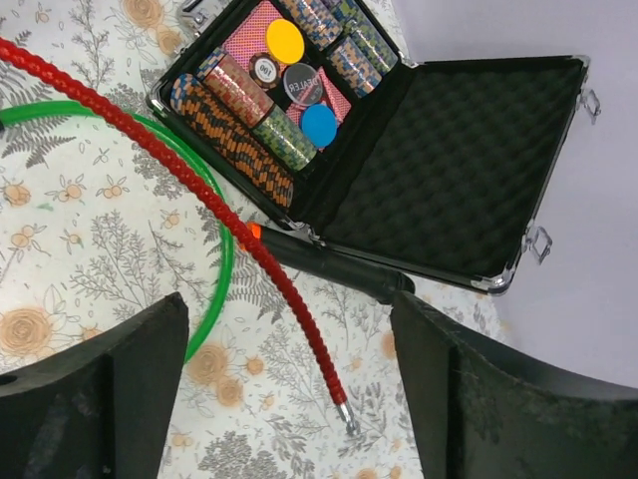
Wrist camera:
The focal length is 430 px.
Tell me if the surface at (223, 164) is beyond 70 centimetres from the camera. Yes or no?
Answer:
no
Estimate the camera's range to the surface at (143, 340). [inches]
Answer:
Maybe 4.0 inches.
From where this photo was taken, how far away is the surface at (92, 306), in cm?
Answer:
Roughly 37.8 centimetres.
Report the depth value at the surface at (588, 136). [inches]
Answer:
21.3 inches from the camera.
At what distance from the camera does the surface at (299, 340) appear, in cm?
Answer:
I'd estimate 50.8 centimetres.
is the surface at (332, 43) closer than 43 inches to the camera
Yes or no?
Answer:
yes
